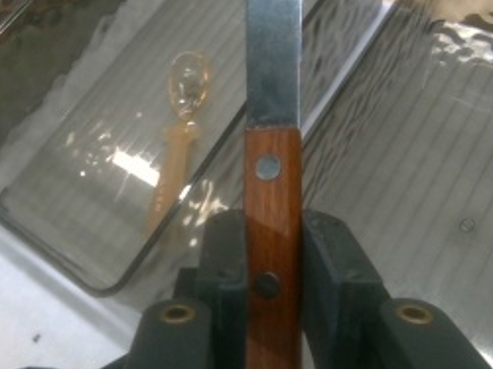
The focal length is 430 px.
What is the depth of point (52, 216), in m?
0.270
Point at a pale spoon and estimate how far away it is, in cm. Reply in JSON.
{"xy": [178, 141], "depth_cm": 27.0}
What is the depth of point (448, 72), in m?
0.262
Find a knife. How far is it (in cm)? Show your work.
Pixel: (271, 204)
Endpoints: (245, 215), (300, 215)
Apparent size = 300 - 245 = 55 px
Real size: about 1.1 cm
Depth = focal length * real size / apparent size = 430 * 1.1 / 55 = 8.6 cm
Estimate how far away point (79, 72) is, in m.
0.298
